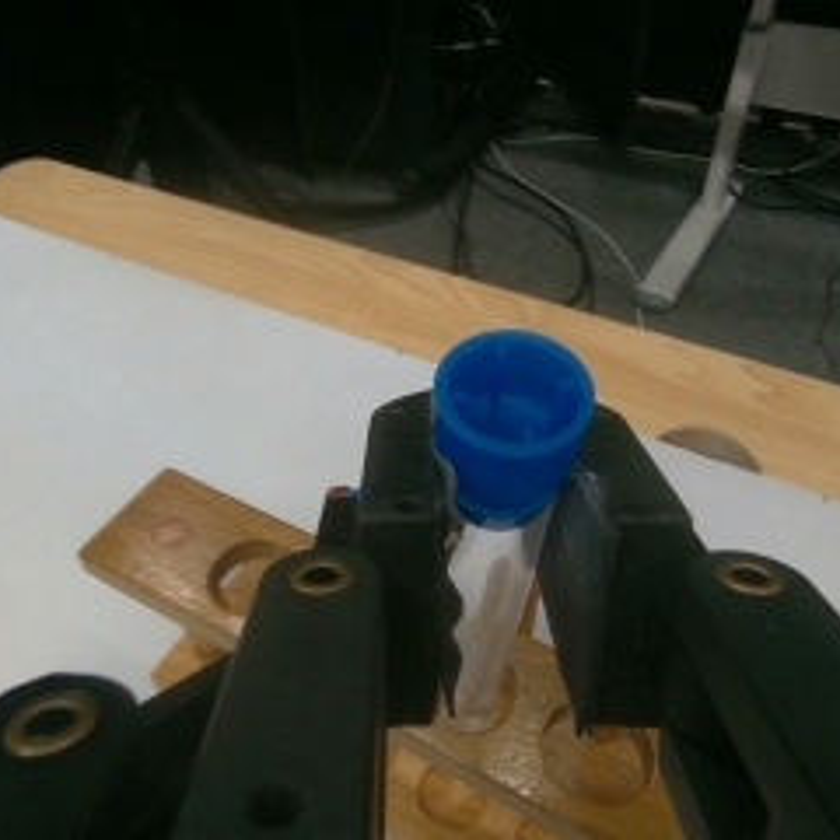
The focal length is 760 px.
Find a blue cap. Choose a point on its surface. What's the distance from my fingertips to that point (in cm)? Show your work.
Where the fingertips would meet: at (475, 477), depth ~ 11.2 cm
Blue cap: at (512, 393), depth ~ 7.6 cm
Forward = object depth - fingertip depth = 7.6 - 11.2 = -3.6 cm
Right of the fingertips ~ 0.1 cm
Down from the fingertips ~ -1.1 cm
Distance = sqrt(forward**2 + right**2 + down**2) = sqrt((-3.6)**2 + 0.1**2 + (-1.1)**2) = 3.8 cm
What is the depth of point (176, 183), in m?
1.56
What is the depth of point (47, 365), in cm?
38.4
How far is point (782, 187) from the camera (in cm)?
170.1
